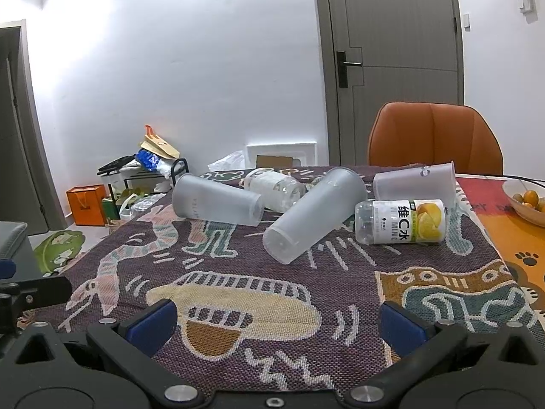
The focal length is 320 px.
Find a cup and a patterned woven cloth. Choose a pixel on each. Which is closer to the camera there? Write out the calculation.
Cup: at (323, 209), depth ≈ 44.7 cm
Patterned woven cloth: at (264, 324), depth ≈ 32.8 cm
Depths: 32.8 < 44.7
Closer: patterned woven cloth
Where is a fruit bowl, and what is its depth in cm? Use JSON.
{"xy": [512, 186], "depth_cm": 53.3}
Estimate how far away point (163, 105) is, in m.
2.024
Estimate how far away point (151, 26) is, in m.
1.767
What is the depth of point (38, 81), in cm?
201.1
